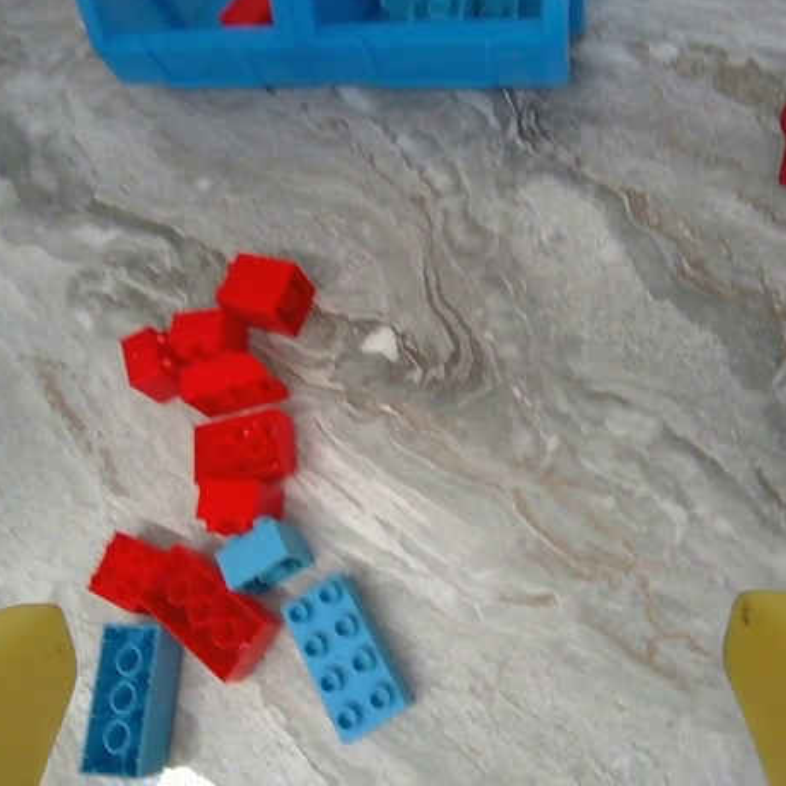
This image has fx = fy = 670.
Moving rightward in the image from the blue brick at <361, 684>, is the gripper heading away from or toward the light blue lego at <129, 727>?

away from

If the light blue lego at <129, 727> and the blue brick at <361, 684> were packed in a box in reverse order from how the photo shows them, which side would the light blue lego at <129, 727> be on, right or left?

right

